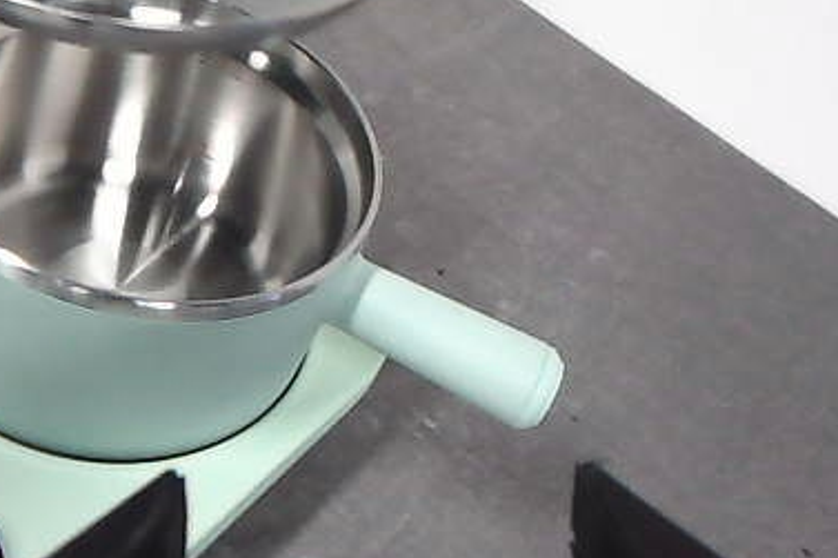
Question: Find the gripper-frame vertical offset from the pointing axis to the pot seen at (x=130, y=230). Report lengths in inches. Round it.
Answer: 2 down

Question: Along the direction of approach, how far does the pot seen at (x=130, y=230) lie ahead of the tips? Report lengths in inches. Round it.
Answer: 10

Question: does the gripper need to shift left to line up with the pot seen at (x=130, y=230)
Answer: yes

